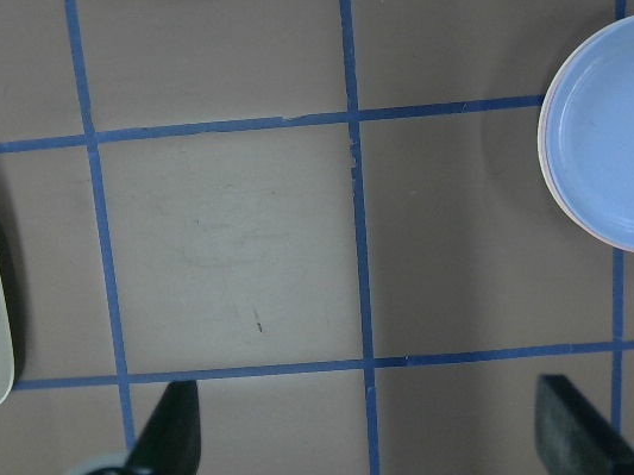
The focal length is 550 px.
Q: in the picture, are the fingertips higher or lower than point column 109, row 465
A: The fingertips are higher in the picture.
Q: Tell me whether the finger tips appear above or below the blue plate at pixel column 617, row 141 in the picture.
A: The finger tips appear below the blue plate at pixel column 617, row 141 in the picture.
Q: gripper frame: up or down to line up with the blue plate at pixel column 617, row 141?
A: In the end effector's frame, pointing straight at the blue plate at pixel column 617, row 141 requires the gripper to move up.
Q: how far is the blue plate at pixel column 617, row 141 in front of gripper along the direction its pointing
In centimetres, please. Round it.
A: Projected onto the approach axis, the distance from the fingertips to the blue plate at pixel column 617, row 141 comes to 35 cm.
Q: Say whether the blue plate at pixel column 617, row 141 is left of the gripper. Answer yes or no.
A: No
